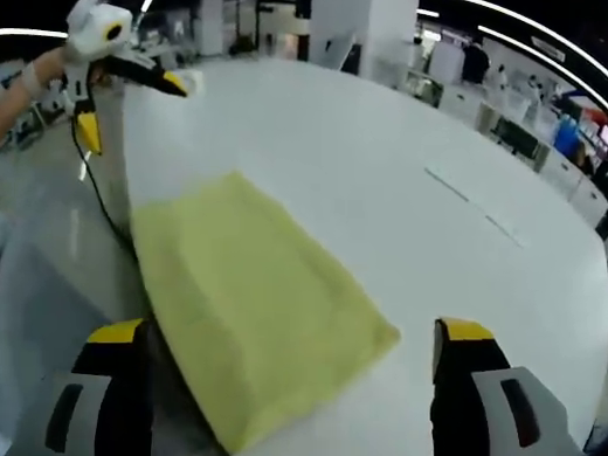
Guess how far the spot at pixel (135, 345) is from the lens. Roughly 2.7 inches
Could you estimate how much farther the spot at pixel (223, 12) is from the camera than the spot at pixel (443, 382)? Roughly 139.9 inches
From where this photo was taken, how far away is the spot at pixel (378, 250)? Roughly 13.2 inches
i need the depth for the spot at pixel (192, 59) Roughly 160.5 inches
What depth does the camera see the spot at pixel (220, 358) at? Roughly 8.0 inches
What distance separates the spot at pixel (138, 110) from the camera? Roughly 27.7 inches
